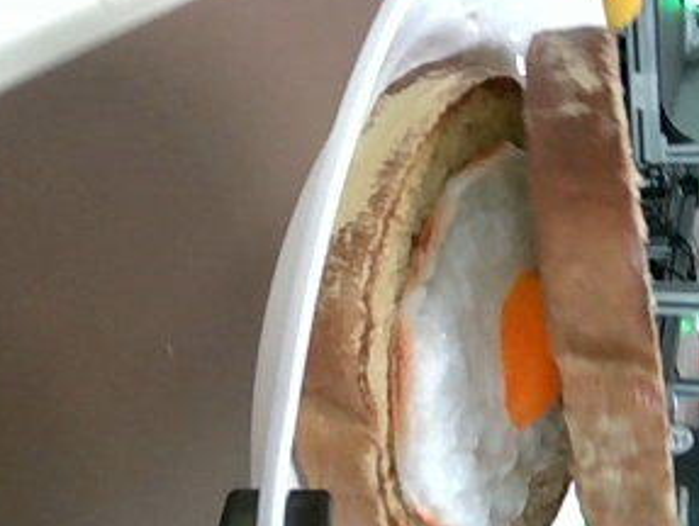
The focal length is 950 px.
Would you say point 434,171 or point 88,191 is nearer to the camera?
point 434,171

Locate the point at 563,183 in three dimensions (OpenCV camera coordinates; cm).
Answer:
(4.1, -1.5, 18.1)

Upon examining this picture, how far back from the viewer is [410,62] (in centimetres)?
20.1

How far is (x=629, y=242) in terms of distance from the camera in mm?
176

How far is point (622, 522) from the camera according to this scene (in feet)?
0.590

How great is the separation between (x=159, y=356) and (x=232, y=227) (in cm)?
6.8

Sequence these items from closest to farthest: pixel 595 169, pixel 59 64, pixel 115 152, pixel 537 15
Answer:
pixel 595 169
pixel 537 15
pixel 59 64
pixel 115 152

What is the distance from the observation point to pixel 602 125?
0.599ft

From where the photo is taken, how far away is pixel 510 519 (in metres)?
0.210

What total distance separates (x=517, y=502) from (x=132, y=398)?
15.7 centimetres

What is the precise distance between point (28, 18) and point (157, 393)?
5.41 inches

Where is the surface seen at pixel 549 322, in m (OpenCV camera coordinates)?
(0.038, 0.011, 0.181)

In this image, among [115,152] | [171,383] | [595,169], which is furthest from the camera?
[171,383]

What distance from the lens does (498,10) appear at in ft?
0.728

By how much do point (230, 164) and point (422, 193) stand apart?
0.659 feet

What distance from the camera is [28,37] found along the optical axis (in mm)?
269

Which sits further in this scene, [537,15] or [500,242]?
[537,15]

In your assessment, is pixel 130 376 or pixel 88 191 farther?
pixel 130 376

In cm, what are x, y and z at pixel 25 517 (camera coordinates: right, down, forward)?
(-9.4, 7.3, 27.8)

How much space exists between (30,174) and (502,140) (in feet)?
0.467

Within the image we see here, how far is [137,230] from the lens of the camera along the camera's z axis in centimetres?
32.2

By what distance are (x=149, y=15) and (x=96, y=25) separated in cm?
3.1

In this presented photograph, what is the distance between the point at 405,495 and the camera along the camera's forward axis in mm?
187
